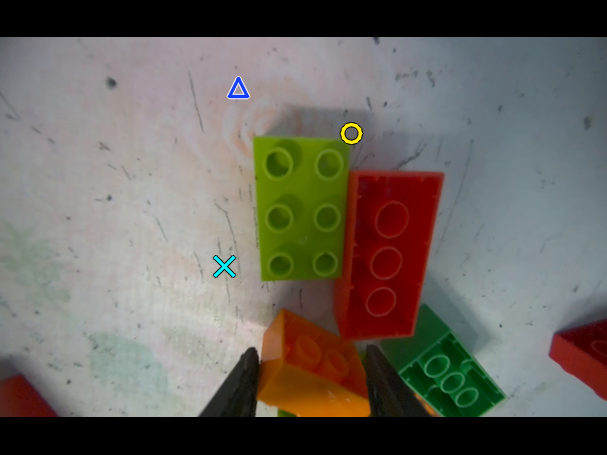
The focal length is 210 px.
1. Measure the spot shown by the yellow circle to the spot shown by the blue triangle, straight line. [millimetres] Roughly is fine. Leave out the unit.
47
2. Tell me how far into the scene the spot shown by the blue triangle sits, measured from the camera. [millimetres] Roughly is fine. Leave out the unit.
81
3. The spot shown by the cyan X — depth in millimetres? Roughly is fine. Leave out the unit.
100
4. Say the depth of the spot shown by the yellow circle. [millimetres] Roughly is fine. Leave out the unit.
90
